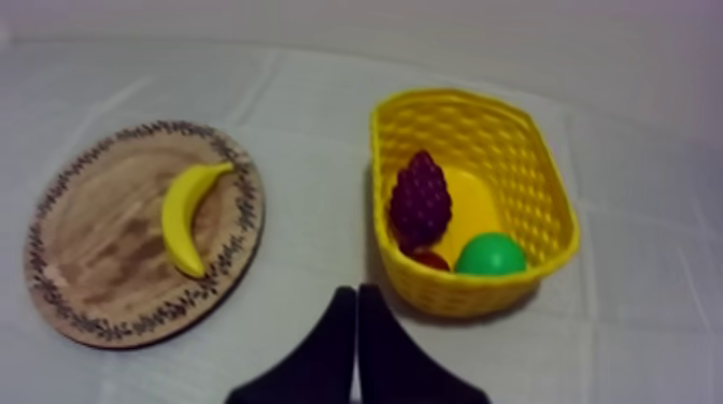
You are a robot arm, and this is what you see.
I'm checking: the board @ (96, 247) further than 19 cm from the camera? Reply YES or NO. YES
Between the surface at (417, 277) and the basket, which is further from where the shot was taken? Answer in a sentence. Measured from the camera, the farther of the basket and the surface at (417, 277) is the basket.
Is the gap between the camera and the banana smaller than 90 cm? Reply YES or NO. YES
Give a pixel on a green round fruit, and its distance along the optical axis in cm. (491, 257), 35.5 cm
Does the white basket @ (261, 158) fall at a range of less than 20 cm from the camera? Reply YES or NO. I can't answer that: there isn't a white basket in the photo.
